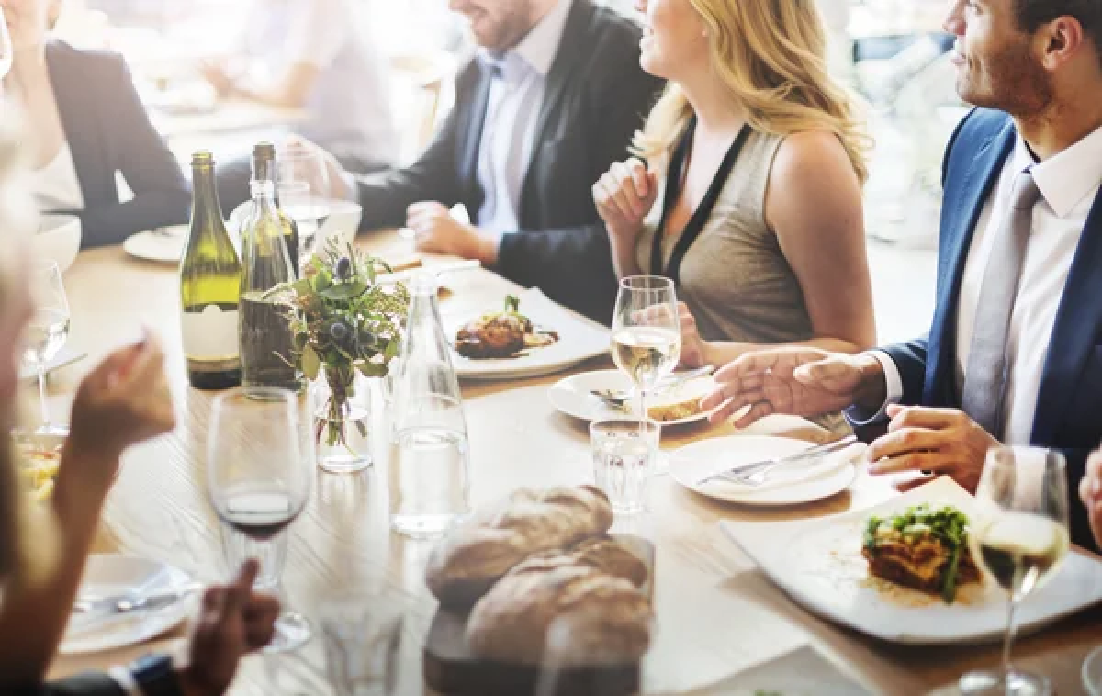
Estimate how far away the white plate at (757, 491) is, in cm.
130.5
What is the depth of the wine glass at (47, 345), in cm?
148.0
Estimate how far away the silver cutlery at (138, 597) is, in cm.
102.1
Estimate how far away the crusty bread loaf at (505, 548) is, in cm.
98.7
